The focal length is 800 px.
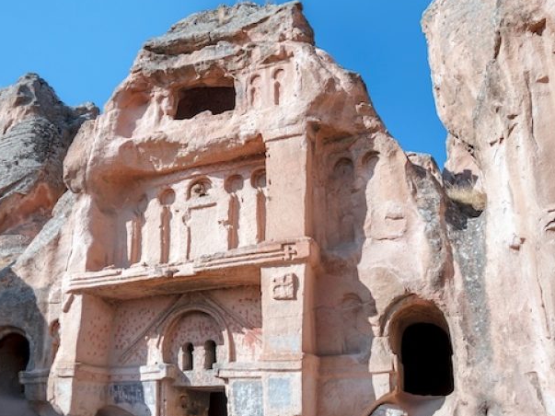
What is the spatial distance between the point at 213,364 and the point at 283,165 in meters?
3.44

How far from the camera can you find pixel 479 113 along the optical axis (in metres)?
10.4

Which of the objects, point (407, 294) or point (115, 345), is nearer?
point (407, 294)

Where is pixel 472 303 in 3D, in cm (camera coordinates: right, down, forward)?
(252, 124, 1073)

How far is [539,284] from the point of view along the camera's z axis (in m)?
8.97

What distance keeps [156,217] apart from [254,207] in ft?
6.17

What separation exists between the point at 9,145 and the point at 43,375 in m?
10.1

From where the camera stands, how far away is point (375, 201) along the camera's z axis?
40.2ft

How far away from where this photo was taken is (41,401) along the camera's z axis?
42.8ft

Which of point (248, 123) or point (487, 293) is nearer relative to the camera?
point (487, 293)

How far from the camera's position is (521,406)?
9715mm

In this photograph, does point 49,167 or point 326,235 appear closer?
point 326,235

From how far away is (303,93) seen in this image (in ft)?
41.6

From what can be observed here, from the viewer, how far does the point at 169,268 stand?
1257 centimetres

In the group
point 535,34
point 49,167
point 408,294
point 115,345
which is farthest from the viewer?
point 49,167

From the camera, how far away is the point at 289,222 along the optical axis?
1195cm

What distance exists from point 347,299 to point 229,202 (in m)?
2.70

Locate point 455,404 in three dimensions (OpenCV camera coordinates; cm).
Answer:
(230, 257, 1074)

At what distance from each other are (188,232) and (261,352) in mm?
2688

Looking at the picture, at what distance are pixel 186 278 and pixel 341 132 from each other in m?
3.35

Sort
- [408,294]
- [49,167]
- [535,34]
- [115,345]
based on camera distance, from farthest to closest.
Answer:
[49,167] → [115,345] → [408,294] → [535,34]

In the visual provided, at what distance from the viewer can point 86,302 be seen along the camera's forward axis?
13.2m

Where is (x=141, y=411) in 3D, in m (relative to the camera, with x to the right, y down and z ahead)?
(-2.20, 3.30, 12.78)
